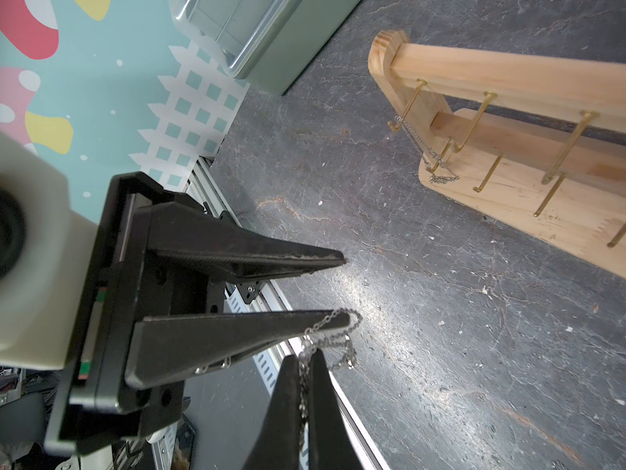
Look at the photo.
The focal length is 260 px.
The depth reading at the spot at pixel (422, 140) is 246 mm.
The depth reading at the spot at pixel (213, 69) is 578 mm.
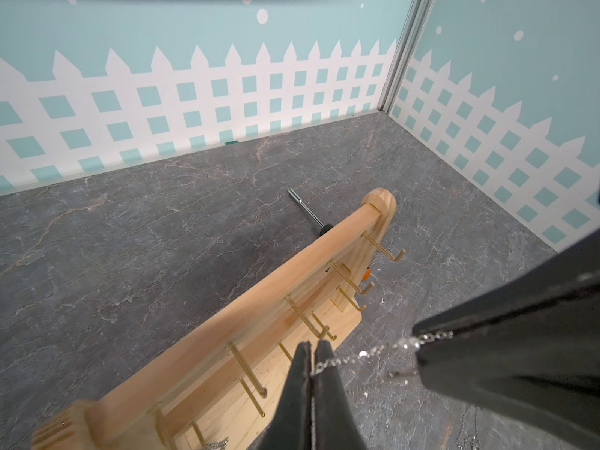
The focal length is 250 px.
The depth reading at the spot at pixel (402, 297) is 362 mm.
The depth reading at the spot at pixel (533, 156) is 493 mm.
